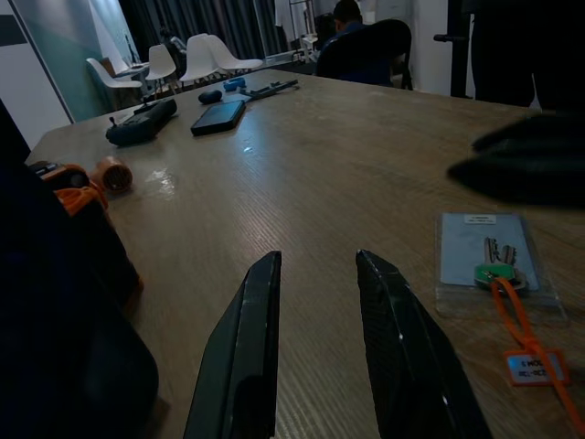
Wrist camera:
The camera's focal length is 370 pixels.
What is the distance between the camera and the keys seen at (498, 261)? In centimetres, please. Around 25.1 centimetres.
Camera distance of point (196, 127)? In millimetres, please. 685 millimetres.
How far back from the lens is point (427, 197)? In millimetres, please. About 340 millimetres.
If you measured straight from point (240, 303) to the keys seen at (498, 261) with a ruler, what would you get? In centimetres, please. Straight line: 22.6 centimetres.
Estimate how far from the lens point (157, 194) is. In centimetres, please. About 45.8 centimetres.
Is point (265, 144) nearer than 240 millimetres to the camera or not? No
